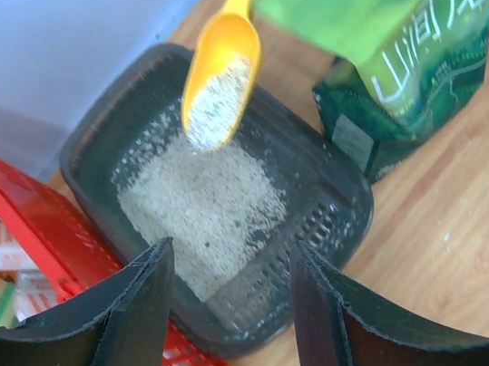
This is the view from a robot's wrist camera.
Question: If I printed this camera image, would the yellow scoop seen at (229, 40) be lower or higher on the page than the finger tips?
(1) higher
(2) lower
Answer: (1)

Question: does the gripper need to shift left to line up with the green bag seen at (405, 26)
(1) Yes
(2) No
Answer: (2)

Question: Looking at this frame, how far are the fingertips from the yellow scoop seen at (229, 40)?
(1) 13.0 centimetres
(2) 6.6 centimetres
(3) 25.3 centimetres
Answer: (3)

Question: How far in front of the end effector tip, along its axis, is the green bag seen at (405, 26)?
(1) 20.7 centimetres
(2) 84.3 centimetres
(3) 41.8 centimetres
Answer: (1)

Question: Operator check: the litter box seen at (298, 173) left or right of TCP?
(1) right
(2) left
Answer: (1)

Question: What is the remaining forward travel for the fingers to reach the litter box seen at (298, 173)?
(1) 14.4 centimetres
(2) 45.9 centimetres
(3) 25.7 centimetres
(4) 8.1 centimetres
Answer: (3)

